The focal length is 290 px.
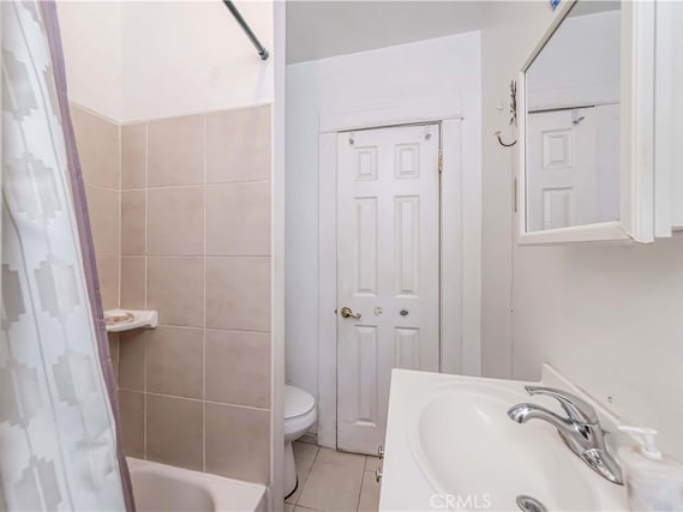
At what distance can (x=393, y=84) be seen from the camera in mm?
1713

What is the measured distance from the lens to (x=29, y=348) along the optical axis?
343 millimetres

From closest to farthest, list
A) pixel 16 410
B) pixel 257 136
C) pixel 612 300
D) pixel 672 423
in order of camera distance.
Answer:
pixel 16 410 → pixel 672 423 → pixel 612 300 → pixel 257 136

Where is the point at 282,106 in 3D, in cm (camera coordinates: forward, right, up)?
(112, -23, 58)

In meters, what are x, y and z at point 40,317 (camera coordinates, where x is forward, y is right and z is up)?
(0.35, -0.37, -0.08)

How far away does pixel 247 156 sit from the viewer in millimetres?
1069

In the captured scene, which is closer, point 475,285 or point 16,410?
point 16,410

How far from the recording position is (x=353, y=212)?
176 cm

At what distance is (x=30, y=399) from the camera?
34 cm

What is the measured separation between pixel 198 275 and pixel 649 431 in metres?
1.21

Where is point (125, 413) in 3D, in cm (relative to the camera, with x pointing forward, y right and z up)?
(119, -90, -66)

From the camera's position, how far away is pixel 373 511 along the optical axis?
1.33 meters

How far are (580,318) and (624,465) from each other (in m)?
0.42

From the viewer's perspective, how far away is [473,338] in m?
1.60

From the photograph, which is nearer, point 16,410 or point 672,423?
point 16,410

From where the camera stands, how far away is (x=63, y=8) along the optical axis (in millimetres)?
1020

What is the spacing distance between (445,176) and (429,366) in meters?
1.07

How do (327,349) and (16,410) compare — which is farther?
(327,349)

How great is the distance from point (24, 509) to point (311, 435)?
1704 mm

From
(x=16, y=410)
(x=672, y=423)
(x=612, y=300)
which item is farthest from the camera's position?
(x=612, y=300)

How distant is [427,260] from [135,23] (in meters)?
1.76

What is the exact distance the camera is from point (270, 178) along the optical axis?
41.4 inches

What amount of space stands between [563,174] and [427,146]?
3.51ft
